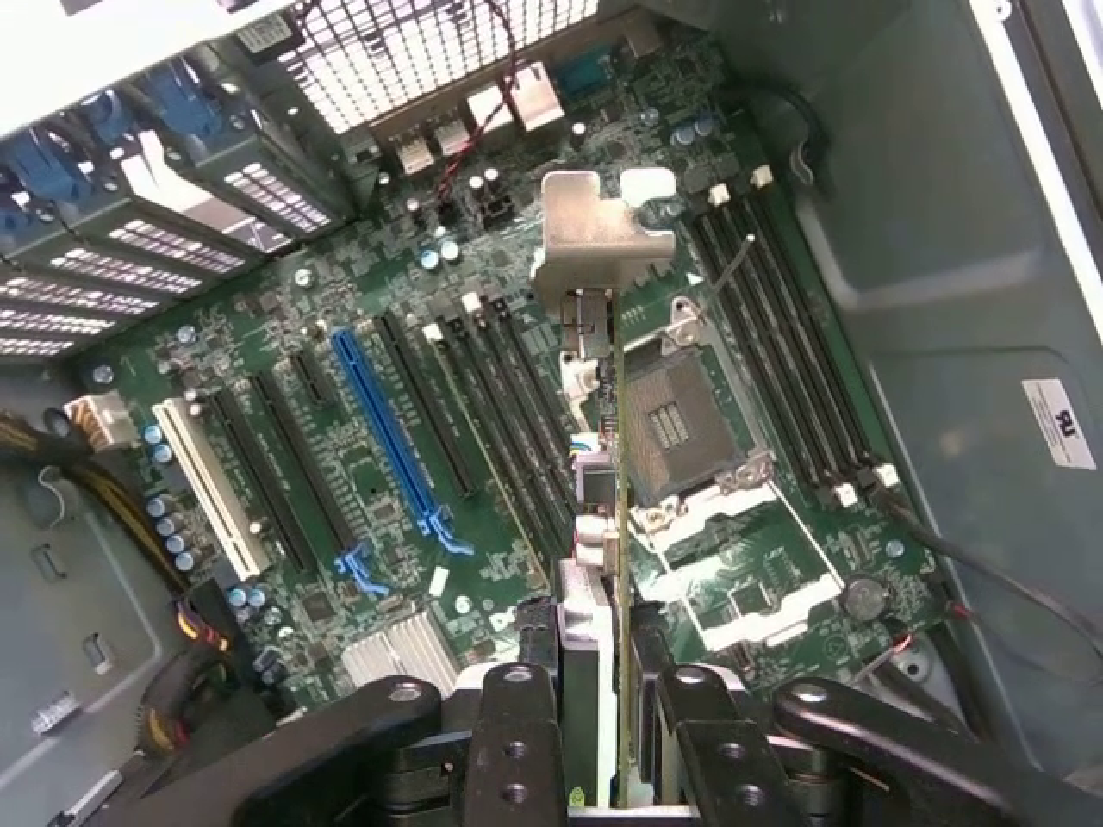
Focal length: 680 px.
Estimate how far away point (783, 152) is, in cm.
29.3
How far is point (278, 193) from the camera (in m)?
0.236
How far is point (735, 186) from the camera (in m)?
0.287
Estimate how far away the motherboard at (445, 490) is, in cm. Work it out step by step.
Real size ~ 30.4 cm
Edges: (226, 593), (830, 310)
Size in the image = sqrt((830 - 226)**2 + (593 - 310)**2) = 667 px
Depth = focal length * real size / size in the image = 680 * 30.4 / 667 = 31.0 cm
